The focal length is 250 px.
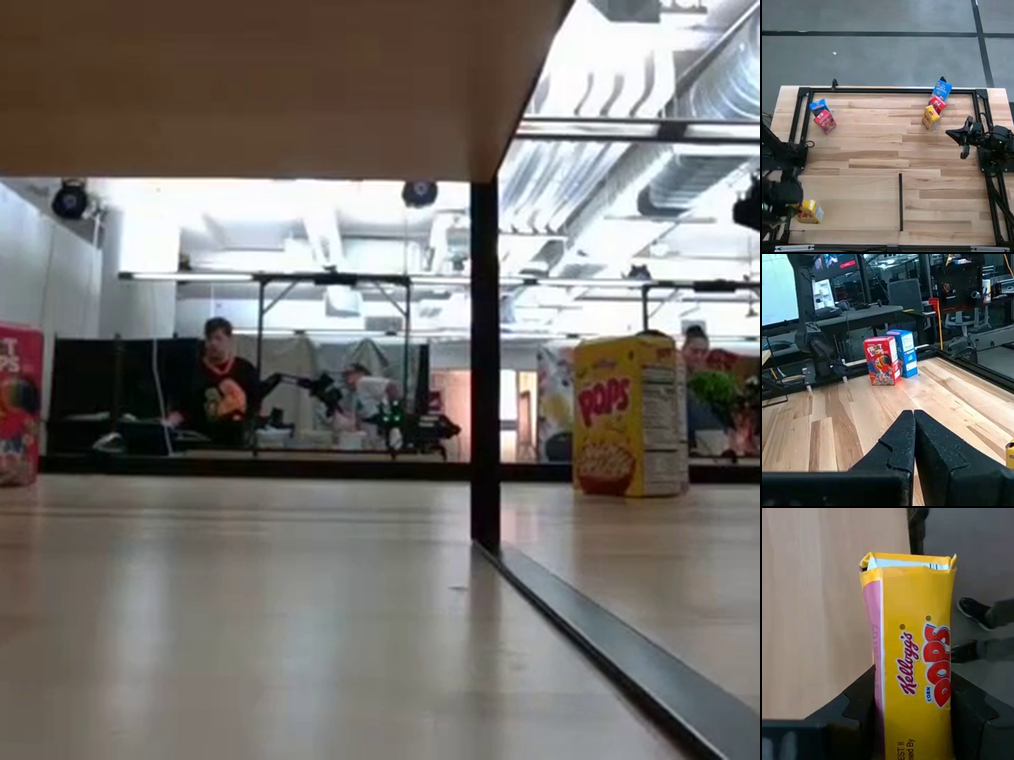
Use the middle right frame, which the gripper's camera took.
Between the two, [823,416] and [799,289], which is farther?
[799,289]

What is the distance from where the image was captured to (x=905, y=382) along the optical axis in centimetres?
66.2

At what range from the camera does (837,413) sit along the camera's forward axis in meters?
0.557

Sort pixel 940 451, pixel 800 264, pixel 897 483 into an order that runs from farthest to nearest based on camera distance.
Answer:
pixel 800 264 > pixel 940 451 > pixel 897 483

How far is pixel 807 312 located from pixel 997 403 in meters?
0.539

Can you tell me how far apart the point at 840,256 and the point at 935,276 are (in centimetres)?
135.2

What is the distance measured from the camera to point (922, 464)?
0.280 ft

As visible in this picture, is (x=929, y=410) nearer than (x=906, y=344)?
Yes

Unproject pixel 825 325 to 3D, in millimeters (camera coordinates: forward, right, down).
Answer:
(1057, -269, -234)

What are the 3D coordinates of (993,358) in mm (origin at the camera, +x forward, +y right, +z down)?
(3329, 1441, -301)

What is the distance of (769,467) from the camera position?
0.413m

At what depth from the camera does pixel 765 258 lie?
6.831ft

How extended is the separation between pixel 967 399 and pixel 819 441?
308 millimetres

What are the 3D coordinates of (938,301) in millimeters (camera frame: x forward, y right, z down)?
(2425, 505, -783)

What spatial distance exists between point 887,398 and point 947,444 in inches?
20.23

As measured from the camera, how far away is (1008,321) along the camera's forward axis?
12.361ft

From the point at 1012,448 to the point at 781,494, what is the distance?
183mm

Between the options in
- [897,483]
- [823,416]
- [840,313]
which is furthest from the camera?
[840,313]

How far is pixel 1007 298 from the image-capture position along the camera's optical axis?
8.839 feet

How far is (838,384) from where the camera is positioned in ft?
2.408

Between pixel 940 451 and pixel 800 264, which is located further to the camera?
pixel 800 264

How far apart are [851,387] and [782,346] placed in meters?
0.541

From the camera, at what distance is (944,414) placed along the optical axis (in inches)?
18.62
